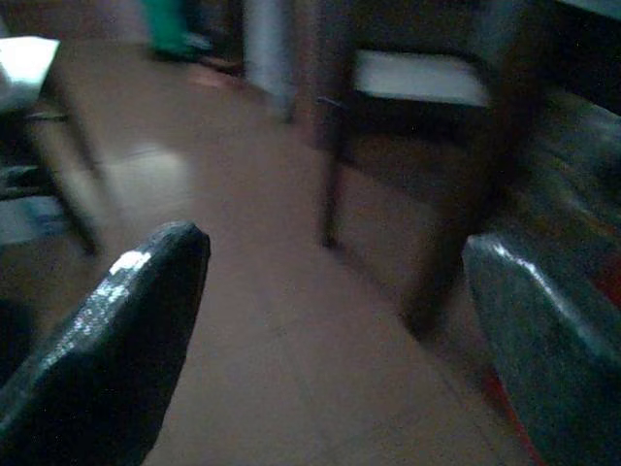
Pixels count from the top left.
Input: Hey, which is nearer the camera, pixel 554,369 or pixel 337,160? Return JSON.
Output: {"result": "pixel 554,369"}
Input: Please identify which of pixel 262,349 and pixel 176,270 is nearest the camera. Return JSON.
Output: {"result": "pixel 176,270"}
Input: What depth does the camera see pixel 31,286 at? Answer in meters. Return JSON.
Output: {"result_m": 0.927}
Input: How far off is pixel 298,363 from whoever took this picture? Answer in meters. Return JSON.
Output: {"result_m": 0.819}
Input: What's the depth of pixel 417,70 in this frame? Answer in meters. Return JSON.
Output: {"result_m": 0.870}
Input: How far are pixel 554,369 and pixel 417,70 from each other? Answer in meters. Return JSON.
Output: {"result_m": 0.910}
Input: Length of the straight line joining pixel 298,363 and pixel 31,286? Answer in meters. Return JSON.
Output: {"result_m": 0.670}
